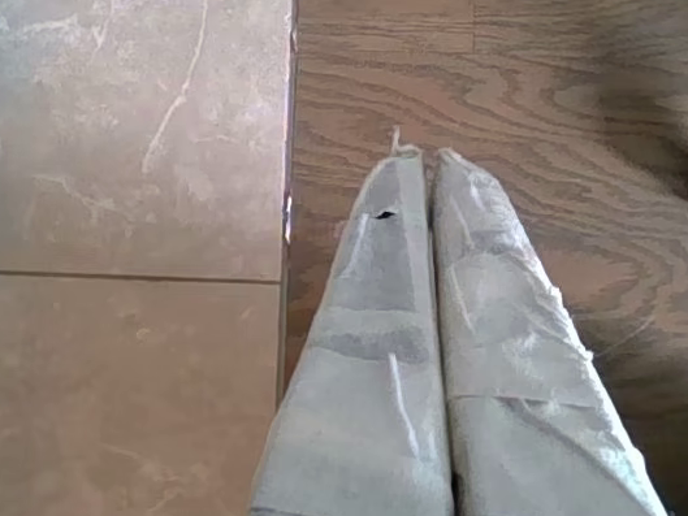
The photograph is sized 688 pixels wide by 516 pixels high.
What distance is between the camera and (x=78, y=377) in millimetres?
598

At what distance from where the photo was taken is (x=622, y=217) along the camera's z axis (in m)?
0.608

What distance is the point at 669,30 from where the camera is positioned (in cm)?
60.8

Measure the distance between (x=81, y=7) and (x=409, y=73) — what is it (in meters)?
0.246

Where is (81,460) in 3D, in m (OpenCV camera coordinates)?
(-0.185, 0.142, 0.596)

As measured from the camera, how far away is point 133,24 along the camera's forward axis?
1.995ft

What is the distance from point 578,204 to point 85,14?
1.267 feet

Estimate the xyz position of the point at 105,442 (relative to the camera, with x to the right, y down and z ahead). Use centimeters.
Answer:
(-16.8, 12.9, 59.6)

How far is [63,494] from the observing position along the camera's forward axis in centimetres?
59.6

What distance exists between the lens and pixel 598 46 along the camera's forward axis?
0.609 meters

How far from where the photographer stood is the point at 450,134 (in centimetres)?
61.1

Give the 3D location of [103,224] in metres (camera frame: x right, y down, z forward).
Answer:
(-0.173, -0.025, 0.602)

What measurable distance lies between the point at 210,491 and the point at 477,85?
1.143 feet

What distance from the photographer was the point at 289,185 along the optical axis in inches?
23.95

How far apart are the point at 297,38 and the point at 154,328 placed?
0.234 metres

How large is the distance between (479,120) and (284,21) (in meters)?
0.160

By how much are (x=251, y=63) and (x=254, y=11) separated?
0.039 m

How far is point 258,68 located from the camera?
0.609 m
